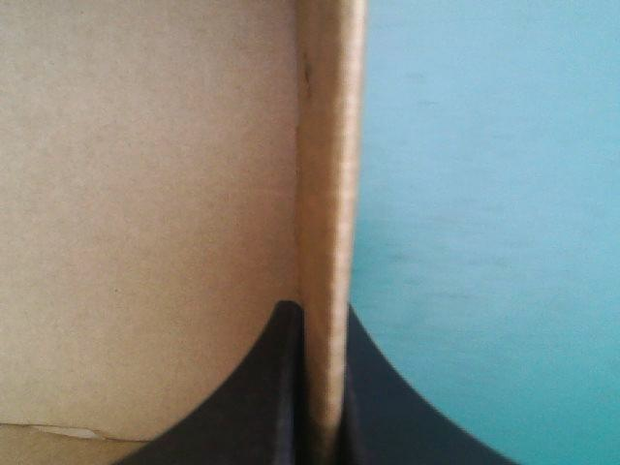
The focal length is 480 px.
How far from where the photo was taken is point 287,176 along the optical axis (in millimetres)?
168

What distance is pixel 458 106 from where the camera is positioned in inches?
7.03

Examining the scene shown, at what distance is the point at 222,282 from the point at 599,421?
165 mm

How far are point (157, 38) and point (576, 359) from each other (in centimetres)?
20.0

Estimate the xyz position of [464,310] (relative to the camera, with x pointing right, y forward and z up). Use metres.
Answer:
(0.062, 0.190, -0.040)

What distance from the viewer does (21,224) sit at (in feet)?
0.55

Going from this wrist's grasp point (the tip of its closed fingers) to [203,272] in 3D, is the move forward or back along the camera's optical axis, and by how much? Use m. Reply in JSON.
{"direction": "forward", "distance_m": 0.050}

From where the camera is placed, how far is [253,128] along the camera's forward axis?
0.17m

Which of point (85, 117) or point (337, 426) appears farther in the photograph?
point (85, 117)

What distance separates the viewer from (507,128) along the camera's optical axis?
18.1cm

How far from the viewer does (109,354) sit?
176 millimetres

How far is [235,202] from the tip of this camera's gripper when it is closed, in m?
0.06

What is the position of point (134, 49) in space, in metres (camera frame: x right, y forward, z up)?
(-0.058, 0.161, 0.053)

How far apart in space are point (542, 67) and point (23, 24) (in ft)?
0.59

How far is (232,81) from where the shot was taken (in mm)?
164

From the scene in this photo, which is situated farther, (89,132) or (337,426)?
(89,132)

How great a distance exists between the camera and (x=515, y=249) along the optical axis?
188 millimetres

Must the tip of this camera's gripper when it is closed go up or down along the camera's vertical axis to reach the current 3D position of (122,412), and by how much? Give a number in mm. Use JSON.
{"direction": "down", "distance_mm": 43}

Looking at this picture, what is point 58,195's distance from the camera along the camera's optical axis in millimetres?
167

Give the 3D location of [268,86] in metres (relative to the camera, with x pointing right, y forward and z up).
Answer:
(-0.014, 0.165, 0.042)

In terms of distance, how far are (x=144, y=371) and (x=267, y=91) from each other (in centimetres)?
11.1

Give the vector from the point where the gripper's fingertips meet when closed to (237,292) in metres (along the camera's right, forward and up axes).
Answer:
(-0.027, 0.051, 0.002)

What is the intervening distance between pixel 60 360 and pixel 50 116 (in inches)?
3.44

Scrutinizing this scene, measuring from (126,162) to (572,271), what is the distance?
17.3cm

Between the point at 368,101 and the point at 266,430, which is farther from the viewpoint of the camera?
the point at 368,101
